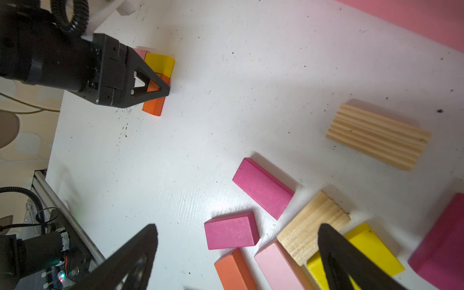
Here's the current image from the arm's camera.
The straight-line distance between the gripper tips and the pale pink block @ (282, 272) is 3.7 inches.
Relative to the end effector, the wood block @ (297, 237) falls on the right.
For alignment with the yellow block @ (361, 237), the direction of travel is right.
The camera is separated from the wood block @ (297, 237) by 5.8 inches.
In my own camera frame, to point at the wood block @ (297, 237) I have to go down.
For the fingertips to be even with the yellow block @ (361, 237), the arm must advance 0.8 inches.
